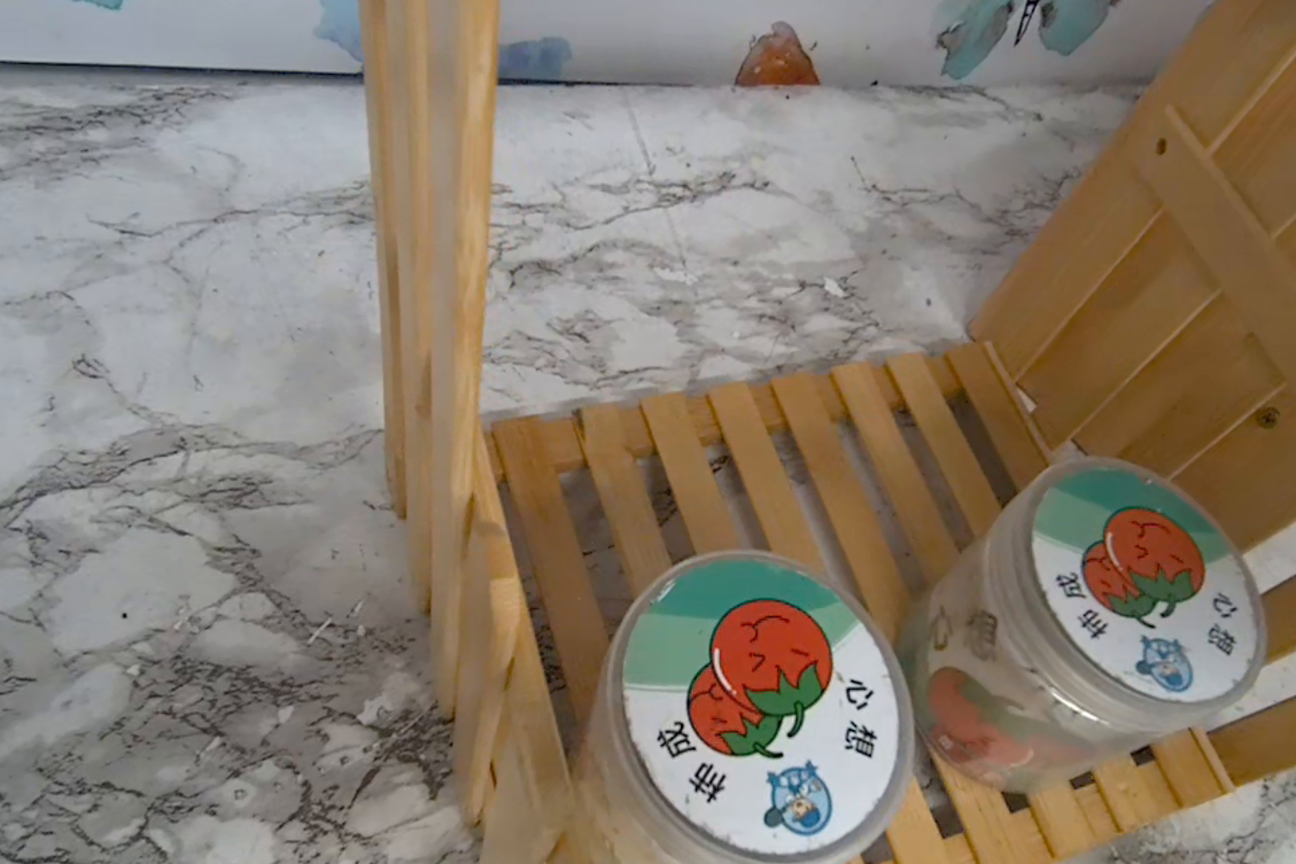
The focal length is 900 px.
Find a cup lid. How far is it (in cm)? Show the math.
Position in the image: (753, 665)
Edge pixels: (750, 554), (775, 857)
Size in the image = sqrt((775 - 750)^2 + (857 - 554)^2) = 304 px
Real size ≈ 7.5 cm
Distance = focal length * real size / size in the image = 900 * 7.5 / 304 = 22.2 cm
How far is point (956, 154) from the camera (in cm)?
52.9
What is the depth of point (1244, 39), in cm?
30.6
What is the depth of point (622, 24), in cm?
49.2
